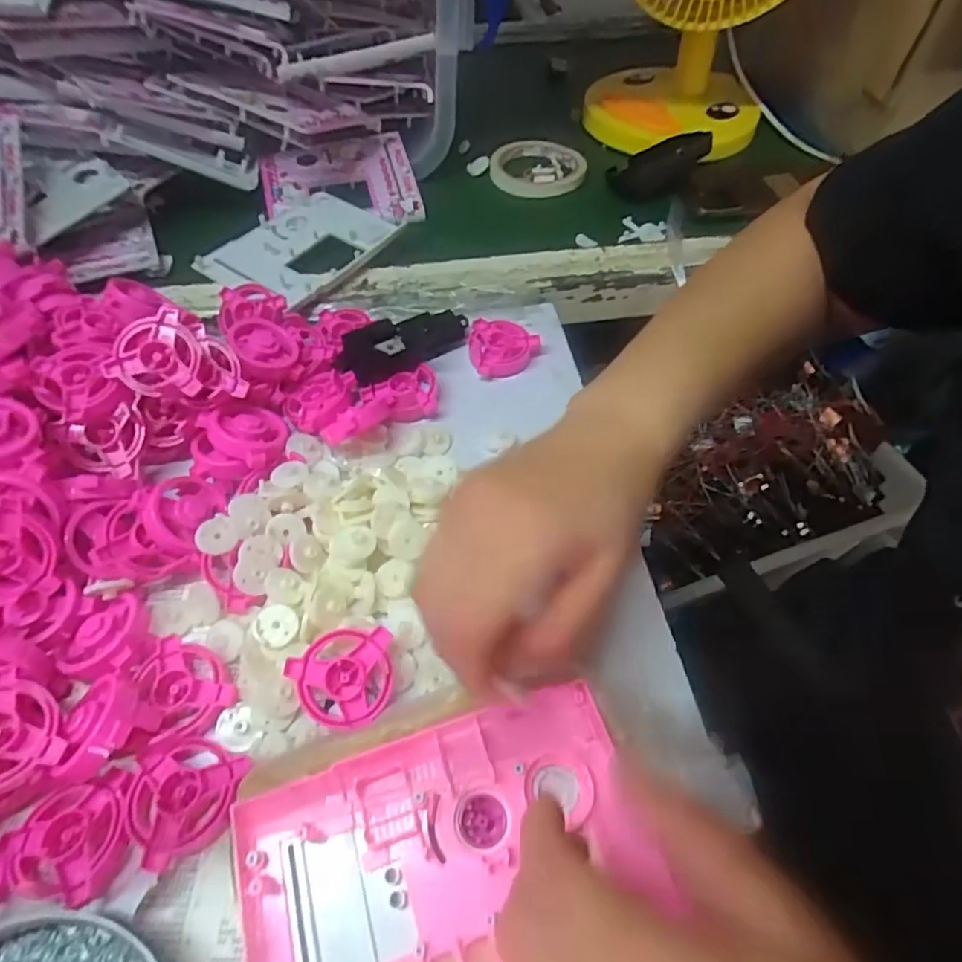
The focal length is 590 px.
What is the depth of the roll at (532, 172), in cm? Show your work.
Endpoints: (489, 168), (587, 168)
Physical size ~ 10.4 cm
Size in the image = 587 - 489 = 98 px
Depth = focal length * physical size / size in the image = 590 * 10.4 / 98 = 62.6 cm
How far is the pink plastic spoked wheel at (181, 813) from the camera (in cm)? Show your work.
Endpoints: (164, 741), (164, 871)
Physical size ~ 6.1 cm
Size in the image = 871 - 741 = 130 px
Depth = focal length * physical size / size in the image = 590 * 6.1 / 130 = 27.7 cm
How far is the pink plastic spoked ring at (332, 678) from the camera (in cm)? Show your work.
Endpoints: (283, 674), (395, 674)
Physical size ~ 5.7 cm
Size in the image = 395 - 283 = 112 px
Depth = focal length * physical size / size in the image = 590 * 5.7 / 112 = 30.0 cm
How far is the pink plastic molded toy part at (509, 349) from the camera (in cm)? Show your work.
Endpoints: (467, 347), (542, 347)
Physical size ~ 5.8 cm
Size in the image = 542 - 467 = 75 px
Depth = focal length * physical size / size in the image = 590 * 5.8 / 75 = 45.6 cm
